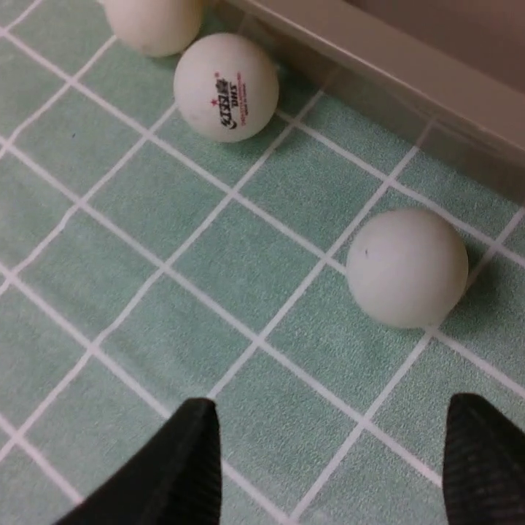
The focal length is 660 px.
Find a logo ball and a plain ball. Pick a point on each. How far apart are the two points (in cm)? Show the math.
Logo ball: pixel (224, 86), depth ≈ 23.9 cm
Plain ball: pixel (407, 267), depth ≈ 20.4 cm
Difference in the image plane ≈ 8.9 cm
Depth difference = 23.9 − 20.4 = 3.5 cm
Straight-line distance = √(difference in the image plane² + depth difference²) = √(8.9² + 3.5²) = 9.6 cm
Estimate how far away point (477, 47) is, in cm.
27.0
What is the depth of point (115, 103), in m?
0.288
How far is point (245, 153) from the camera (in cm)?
27.0
